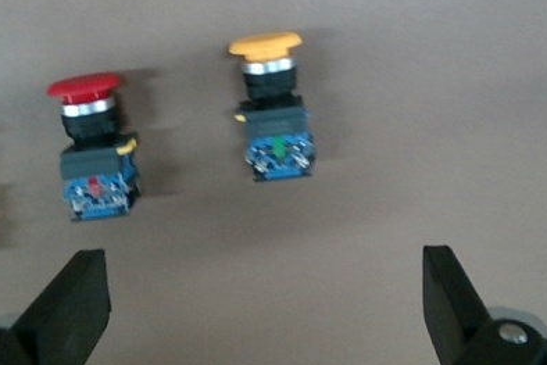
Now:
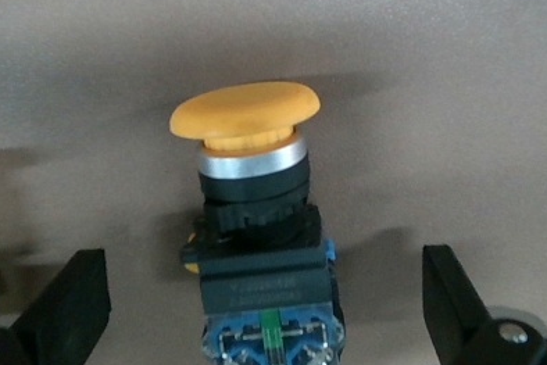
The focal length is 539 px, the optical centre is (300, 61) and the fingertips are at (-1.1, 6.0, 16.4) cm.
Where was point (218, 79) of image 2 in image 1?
[249, 30]
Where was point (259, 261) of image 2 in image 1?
[272, 113]
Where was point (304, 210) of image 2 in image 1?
[293, 93]
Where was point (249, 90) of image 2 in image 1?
[266, 34]
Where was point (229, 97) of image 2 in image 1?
[256, 37]
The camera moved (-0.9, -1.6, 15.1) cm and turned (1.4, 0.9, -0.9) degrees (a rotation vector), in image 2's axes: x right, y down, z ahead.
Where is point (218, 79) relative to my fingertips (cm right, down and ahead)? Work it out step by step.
Same point in image 1: (249, 30)
Lens distortion: small
With the camera's turn undone = (249, 30) rotated by (-1.4, -0.9, 0.9) degrees = (241, 42)
Disparity in y = 42 − 79 = -37 px
Pixels from centre = 42 − 61 = -19 px
Depth = (focal length × move down − pixels from centre × move ahead) / disparity = (539 × (-1.6) − (-19) × 15.1) / (-37) = (-862.4 − (-286.9)) / (-37) = -575.5 / (-37) = 15.6 cm
Right of the camera = (x − centre x) × depth / focal length = (218 − 300) × 15.6 / 539 = -2.4 cm
Down from the camera = (y − centre y) × depth / focal length = (79 − 61) × 15.6 / 539 = 0.5 cm
From the fingertips = (right, down, depth) − fingertips = (-2.4, 0.5, 15.6) − (-1.1, 6.0, 16.4) = (-1.3, -5.5, -0.8) cm
Would the fingertips close on that exact spot? no
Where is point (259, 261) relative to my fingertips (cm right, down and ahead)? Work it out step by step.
Same point in image 1: (272, 113)
Lens distortion: small
With the camera's turn undone = (272, 113) rotated by (-1.4, -0.9, 0.9) degrees = (262, 126)
Disparity in y = 126 − 261 = -135 px
Pixels from centre = 126 − 61 = 65 px
Depth = (focal length × move down − pixels from centre × move ahead) / disparity = (539 × (-1.6) − 65 × 15.1) / (-135) = (-862.4 − 981.5) / (-135) = -1843.9 / (-135) = 13.7 cm
Right of the camera = (x − centre x) × depth / focal length = (259 − 300) × 13.7 / 539 = -1.0 cm
Down from the camera = (y − centre y) × depth / focal length = (261 − 61) × 13.7 / 539 = 5.1 cm
From the fingertips = (right, down, depth) − fingertips = (-1.0, 5.1, 13.7) − (-1.1, 6.0, 16.4) = (0.1, -0.9, -2.7) cm
Would the fingertips close on that exact spot? maybe
